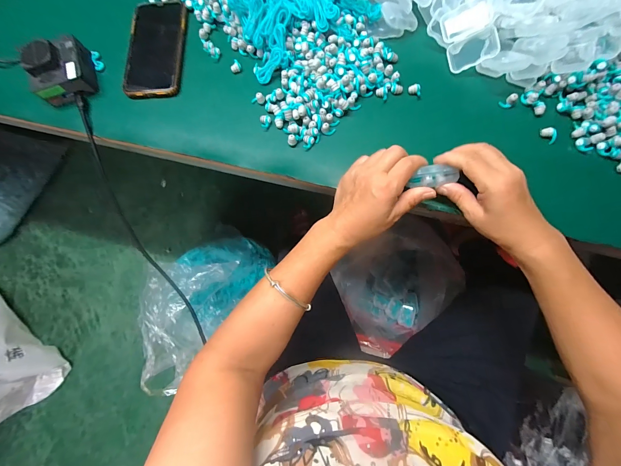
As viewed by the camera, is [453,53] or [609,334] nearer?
[609,334]

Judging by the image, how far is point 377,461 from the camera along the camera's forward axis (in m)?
0.230

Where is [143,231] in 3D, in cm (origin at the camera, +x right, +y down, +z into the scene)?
(-65.2, -0.5, 109.5)

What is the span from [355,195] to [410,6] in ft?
0.888

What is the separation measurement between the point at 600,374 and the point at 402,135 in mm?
325

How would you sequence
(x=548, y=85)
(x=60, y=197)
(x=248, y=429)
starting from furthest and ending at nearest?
1. (x=60, y=197)
2. (x=548, y=85)
3. (x=248, y=429)

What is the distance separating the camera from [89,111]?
1.329 feet

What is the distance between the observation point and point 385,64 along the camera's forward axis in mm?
381

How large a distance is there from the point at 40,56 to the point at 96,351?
1.013 metres

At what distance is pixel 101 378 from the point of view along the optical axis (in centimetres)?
100.7

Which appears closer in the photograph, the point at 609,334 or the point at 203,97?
the point at 609,334

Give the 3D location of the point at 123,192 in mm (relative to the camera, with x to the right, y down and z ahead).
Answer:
(-733, -158, 1097)

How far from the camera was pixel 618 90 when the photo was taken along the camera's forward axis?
0.329m

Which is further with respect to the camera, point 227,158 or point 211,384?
point 227,158

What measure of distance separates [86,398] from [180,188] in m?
0.828

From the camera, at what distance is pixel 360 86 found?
1.212 ft

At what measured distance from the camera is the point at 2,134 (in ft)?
3.155

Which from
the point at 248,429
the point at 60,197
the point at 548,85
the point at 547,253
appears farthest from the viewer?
the point at 60,197

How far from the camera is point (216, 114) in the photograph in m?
0.387

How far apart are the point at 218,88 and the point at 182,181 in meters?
0.827

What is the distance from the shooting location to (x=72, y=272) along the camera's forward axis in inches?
42.98

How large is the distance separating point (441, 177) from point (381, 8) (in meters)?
0.250

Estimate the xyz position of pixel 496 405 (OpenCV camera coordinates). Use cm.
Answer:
(28.0, 26.1, 42.3)
